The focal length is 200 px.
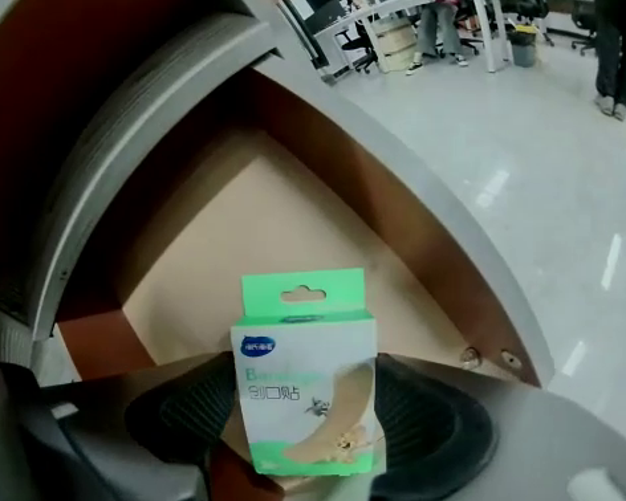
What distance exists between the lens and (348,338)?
8.1 centimetres

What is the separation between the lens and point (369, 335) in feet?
0.267

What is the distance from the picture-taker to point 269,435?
7.2 centimetres

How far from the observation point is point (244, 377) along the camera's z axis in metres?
0.080

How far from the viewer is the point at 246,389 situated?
0.078m

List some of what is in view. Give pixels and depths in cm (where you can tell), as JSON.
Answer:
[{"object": "drawer", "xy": [406, 188]}, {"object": "box", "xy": [303, 347], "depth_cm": 8.0}]

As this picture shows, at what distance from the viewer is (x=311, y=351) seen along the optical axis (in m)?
0.080
